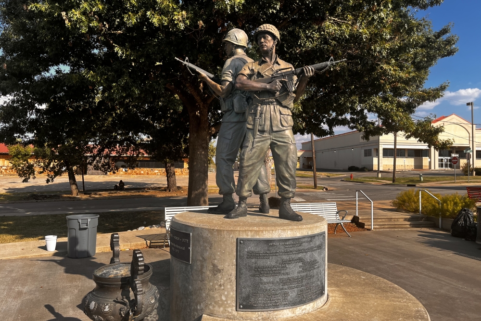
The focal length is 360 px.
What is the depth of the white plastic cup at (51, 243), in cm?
769.5
